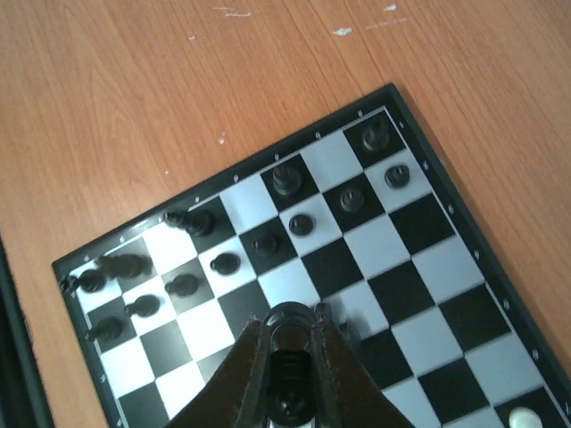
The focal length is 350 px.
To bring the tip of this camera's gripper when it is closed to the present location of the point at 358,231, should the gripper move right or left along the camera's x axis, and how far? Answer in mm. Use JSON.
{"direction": "right", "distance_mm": 46}

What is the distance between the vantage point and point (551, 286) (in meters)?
0.22

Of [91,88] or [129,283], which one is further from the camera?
[91,88]

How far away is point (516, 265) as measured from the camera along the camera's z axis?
0.22 m

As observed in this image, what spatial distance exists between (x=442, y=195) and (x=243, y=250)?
134mm

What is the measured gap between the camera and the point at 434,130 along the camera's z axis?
0.792 ft

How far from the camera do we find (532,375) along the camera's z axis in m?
0.20

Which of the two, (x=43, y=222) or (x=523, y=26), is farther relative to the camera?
(x=43, y=222)

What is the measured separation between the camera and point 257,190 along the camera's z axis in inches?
9.42

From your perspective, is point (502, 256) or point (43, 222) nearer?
point (502, 256)

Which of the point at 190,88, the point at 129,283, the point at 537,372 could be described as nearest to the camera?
the point at 537,372

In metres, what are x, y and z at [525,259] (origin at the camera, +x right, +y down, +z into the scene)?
(0.154, 0.030, 0.223)

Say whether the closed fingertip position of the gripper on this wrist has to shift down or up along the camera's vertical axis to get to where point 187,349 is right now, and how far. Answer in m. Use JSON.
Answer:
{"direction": "down", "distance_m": 0.058}

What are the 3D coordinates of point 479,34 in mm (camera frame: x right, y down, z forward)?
(137, -127, 244)

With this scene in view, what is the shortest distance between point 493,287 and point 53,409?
325 mm

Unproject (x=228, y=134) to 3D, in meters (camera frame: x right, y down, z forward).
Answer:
(-0.043, -0.060, 0.266)

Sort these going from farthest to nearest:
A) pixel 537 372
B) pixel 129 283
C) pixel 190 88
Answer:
pixel 190 88
pixel 129 283
pixel 537 372

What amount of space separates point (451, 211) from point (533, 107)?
0.10 meters

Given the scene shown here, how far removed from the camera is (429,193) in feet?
0.73

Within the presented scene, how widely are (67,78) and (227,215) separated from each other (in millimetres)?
195

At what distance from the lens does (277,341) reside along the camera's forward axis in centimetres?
9.3

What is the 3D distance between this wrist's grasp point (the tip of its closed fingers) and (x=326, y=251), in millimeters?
135

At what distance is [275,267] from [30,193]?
220mm

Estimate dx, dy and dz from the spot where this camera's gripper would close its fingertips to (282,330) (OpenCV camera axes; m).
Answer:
(-0.002, -0.001, 0.003)

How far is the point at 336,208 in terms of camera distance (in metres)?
0.23

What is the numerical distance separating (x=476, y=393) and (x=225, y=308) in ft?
0.53

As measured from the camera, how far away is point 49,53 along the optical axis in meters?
0.30
